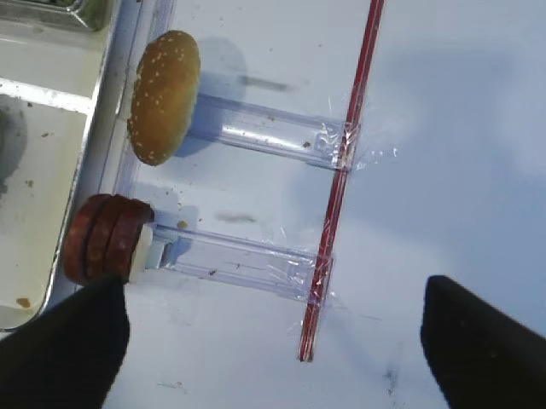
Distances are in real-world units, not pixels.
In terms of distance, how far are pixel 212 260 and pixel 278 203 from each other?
69 mm

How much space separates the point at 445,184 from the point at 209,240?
19.5 cm

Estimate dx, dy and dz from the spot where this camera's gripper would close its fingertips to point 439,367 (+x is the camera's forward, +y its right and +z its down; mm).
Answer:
(-11, 43, 13)

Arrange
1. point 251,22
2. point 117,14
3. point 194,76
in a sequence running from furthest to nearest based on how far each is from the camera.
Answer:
point 251,22, point 117,14, point 194,76

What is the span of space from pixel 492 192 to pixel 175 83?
26.0 centimetres

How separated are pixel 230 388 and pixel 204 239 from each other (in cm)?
11.8

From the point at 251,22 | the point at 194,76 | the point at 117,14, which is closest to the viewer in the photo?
the point at 194,76

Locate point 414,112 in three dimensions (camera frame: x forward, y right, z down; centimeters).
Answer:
(34.0, 11.3, -6.4)

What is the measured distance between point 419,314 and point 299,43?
0.238m

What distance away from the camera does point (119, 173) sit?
32.9 centimetres

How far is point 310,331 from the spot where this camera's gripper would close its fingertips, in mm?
226

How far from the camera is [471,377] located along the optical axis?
0.094m

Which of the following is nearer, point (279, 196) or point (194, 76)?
point (194, 76)

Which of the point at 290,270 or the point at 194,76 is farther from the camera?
the point at 290,270

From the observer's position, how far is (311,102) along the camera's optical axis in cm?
33.7

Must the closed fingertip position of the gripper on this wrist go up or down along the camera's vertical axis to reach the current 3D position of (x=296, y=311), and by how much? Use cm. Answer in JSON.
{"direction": "down", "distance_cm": 6.2}

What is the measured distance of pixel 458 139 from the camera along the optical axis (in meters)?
0.340

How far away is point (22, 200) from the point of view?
0.324 m

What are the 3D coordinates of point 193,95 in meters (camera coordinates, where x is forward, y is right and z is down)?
(0.253, -0.050, -0.058)

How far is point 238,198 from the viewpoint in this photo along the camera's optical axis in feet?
1.091

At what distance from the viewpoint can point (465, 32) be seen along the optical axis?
344 mm

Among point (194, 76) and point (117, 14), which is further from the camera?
point (117, 14)

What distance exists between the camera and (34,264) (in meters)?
0.322

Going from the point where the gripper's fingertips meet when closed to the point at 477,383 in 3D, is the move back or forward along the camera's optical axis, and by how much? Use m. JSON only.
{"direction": "back", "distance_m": 0.028}

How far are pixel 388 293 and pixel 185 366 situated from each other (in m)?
0.169

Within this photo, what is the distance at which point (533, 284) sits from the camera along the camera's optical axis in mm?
337

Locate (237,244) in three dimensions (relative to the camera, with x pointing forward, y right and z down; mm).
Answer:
(331, -30, 42)
